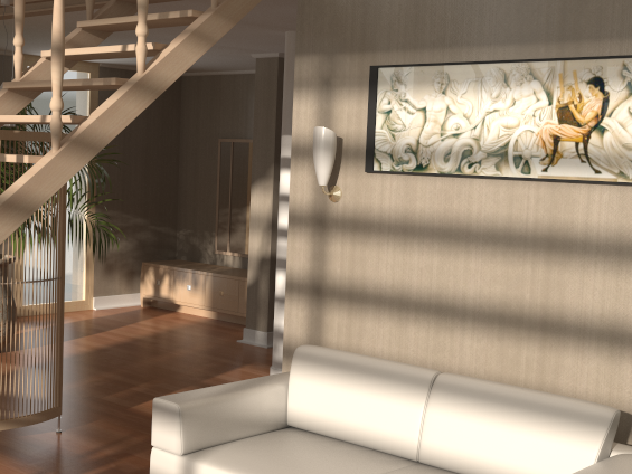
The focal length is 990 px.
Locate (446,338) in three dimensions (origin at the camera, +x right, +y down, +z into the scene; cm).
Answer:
(57, 44, 437)

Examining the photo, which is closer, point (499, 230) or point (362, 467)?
point (362, 467)

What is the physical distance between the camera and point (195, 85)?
1020 cm

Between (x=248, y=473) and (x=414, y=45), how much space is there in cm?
201

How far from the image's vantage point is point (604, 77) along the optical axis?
3857 mm

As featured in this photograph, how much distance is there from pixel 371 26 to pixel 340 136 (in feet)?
1.75

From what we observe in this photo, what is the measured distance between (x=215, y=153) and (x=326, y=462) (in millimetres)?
6556

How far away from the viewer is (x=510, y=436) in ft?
11.9

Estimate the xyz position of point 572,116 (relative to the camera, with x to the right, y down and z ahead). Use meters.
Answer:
(1.01, -0.47, 3.95)

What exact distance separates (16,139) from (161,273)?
4.88 meters

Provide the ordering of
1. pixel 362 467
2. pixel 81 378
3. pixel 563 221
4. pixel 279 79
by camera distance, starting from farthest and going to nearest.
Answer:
1. pixel 279 79
2. pixel 81 378
3. pixel 563 221
4. pixel 362 467

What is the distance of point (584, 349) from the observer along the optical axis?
13.0ft

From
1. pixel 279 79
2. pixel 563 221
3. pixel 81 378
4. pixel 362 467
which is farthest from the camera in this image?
pixel 279 79

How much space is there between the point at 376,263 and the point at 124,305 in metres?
5.80

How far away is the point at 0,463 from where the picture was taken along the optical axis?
483 centimetres

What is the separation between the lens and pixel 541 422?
3.58m

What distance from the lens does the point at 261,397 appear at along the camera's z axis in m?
4.21

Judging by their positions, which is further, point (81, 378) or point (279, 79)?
point (279, 79)

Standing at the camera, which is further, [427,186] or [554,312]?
[427,186]

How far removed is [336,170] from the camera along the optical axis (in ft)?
15.6

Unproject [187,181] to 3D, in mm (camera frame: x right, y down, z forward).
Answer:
(-1346, -579, 10327)

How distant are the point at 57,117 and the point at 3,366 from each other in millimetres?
3616

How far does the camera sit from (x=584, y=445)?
346cm
